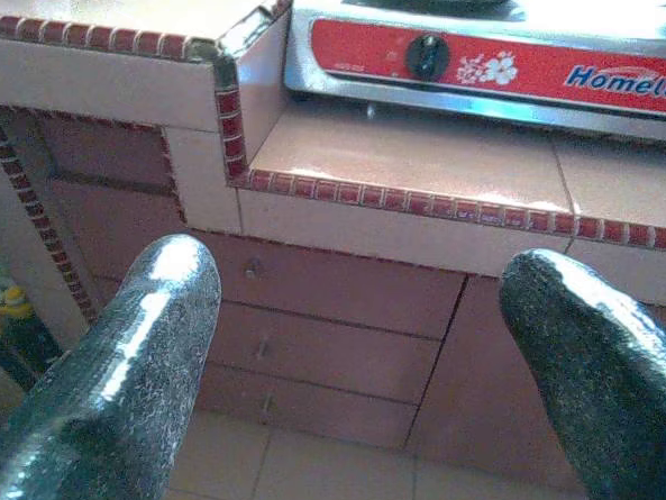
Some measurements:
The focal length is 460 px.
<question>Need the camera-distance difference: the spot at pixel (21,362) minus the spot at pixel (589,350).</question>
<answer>~54.0 centimeters.</answer>
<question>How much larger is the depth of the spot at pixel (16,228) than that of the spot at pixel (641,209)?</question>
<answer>~17.1 centimeters.</answer>
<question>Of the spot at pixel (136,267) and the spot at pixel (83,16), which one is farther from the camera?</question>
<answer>The spot at pixel (83,16).</answer>
